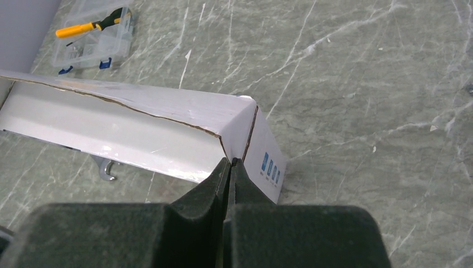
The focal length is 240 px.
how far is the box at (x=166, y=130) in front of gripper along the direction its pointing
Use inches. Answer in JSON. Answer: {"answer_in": 1.3}
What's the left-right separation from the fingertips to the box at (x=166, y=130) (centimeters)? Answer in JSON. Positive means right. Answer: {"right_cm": -4.9}
